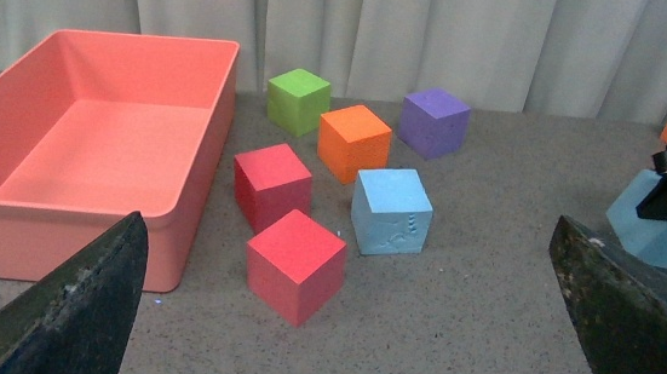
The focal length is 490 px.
Question: In your own frame, how far and which ways do you need to move to touch the red cube at (297,255)? A rough figure will do. Answer in a sentence.
Answer: The displacement from the fingertips to the red cube at (297,255) in the end-effector frame is 1 cm to the left, 20 cm down and 21 cm forward.

